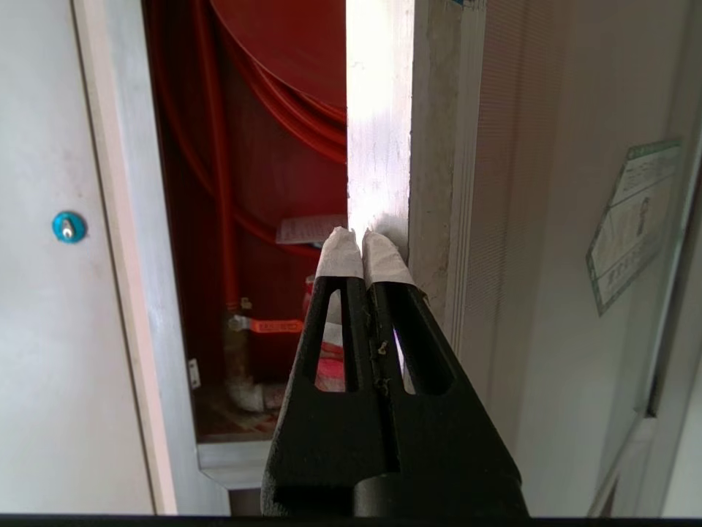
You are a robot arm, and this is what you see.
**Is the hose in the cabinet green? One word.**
No

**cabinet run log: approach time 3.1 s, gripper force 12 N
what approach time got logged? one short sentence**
The logged approach time was 3.1 s.

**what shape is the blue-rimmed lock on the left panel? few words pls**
Round, like a disc

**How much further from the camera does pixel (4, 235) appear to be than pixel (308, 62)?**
193 millimetres

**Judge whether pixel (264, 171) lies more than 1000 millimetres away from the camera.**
no

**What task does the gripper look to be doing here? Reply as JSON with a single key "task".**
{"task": "opening or closing a fire hose cabinet"}

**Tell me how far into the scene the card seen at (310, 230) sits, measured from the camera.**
600 millimetres

